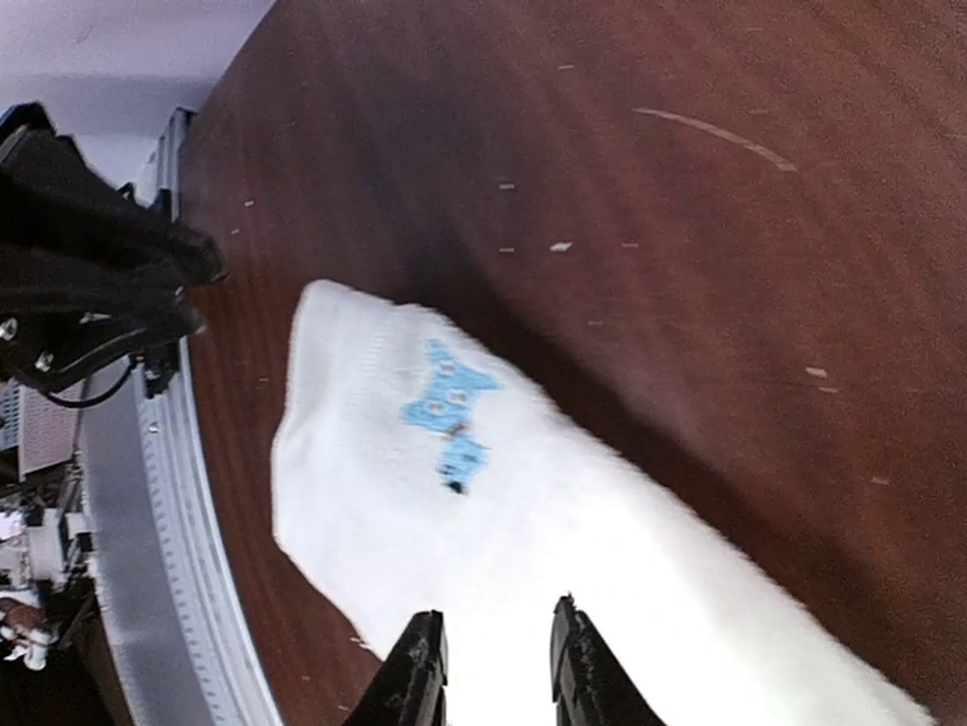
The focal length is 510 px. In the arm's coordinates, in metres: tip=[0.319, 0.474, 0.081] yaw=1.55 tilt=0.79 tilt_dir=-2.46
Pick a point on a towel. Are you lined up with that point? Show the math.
Towel: at (434, 484)
Spot straight below the gripper: (598, 576)
Offset right in the image ≈ -0.059 m
Offset up in the image ≈ 0.026 m
Image right, in the arm's axes = (cos(yaw), sin(yaw)) = (cos(1.55), sin(1.55)) = (0.021, 1.000)
Image up, in the arm's axes = (-sin(yaw), cos(yaw)) = (-1.000, 0.021)
Move = offset right · image right + offset up · image up = -0.059 · (0.021, 1.000) + 0.026 · (-1.000, 0.021) = (-0.027, -0.058) m
Goal = tip + move = (0.319, 0.474) + (-0.027, -0.058) = (0.292, 0.416) m
Length of the move = √((-0.027)² + (-0.058)²) = 0.064 m
Lined up (within 0.02 m)? 0.064 ≥ 0.02, so no
